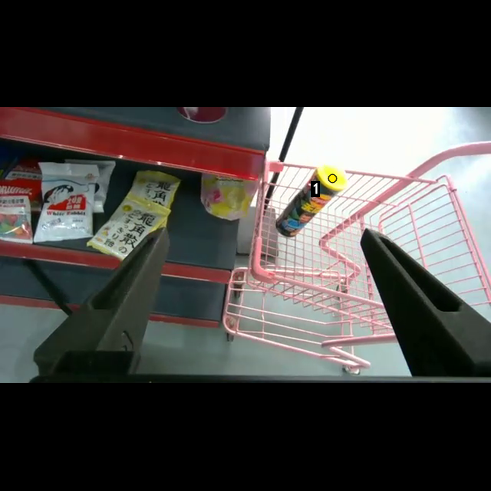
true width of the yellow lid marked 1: 0.06 m
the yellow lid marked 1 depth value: 0.48 m
